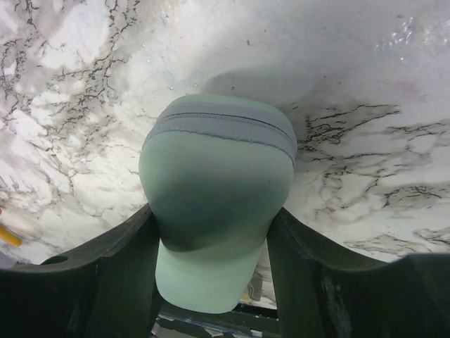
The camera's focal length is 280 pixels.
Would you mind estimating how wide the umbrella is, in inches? 2.2 inches.
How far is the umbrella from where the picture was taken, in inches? 4.3 inches.
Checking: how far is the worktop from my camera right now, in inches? 4.5 inches.
